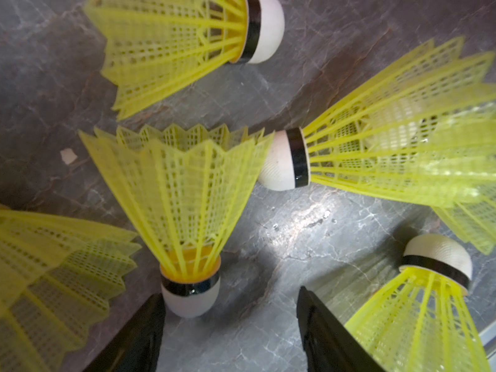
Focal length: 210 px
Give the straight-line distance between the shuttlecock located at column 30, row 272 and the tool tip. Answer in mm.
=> 73 mm
